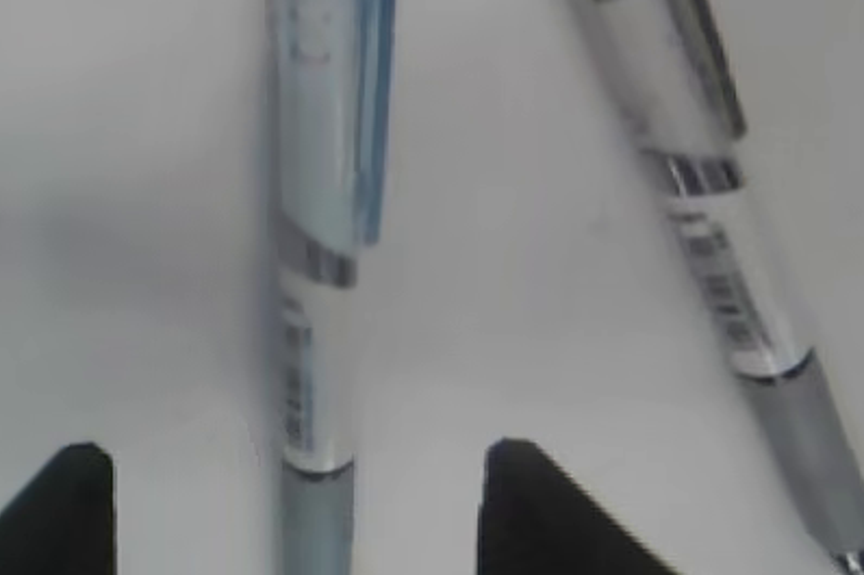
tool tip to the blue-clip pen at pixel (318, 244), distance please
around 1.7 in

